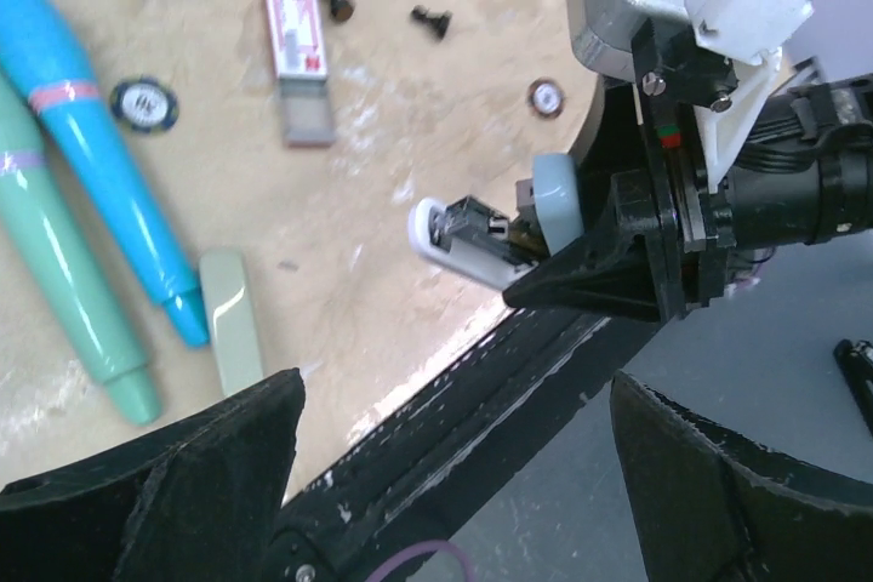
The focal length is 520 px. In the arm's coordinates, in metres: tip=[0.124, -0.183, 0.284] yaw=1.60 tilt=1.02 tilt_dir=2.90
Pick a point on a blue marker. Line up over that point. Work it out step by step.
Blue marker: at (96, 170)
Spot straight below the gripper: (321, 365)
Offset right in the picture ≈ -0.145 m
Offset up in the picture ≈ 0.118 m
Picture right, in the arm's axes = (cos(yaw), sin(yaw)) = (cos(1.60), sin(1.60)) = (-0.029, 1.000)
Picture up, in the arm's axes = (-sin(yaw), cos(yaw)) = (-1.000, -0.029)
Move = offset right × picture right + offset up × picture up = -0.145 × (-0.029, 1.000) + 0.118 × (-1.000, -0.029) = (-0.114, -0.148) m
New position = tip + move = (0.124, -0.183) + (-0.114, -0.148) = (0.010, -0.331) m
Distance to move = √((-0.114)² + (-0.148)²) = 0.187 m
Lined up before moving (within 0.02 m)? 0.187 ≥ 0.02, so no
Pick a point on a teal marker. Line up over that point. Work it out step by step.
Teal marker: at (47, 230)
Spot straight below the gripper: (321, 365)
Offset right in the picture ≈ -0.166 m
Offset up in the picture ≈ 0.078 m
Picture right, in the arm's axes = (cos(yaw), sin(yaw)) = (cos(1.60), sin(1.60)) = (-0.029, 1.000)
Picture up, in the arm's axes = (-sin(yaw), cos(yaw)) = (-1.000, -0.029)
Move = offset right × picture right + offset up × picture up = -0.166 × (-0.029, 1.000) + 0.078 × (-1.000, -0.029) = (-0.073, -0.168) m
New position = tip + move = (0.124, -0.183) + (-0.073, -0.168) = (0.051, -0.351) m
Distance to move = √((-0.073)² + (-0.168)²) = 0.183 m
Lined up before moving (within 0.02 m)? 0.183 ≥ 0.02, so no
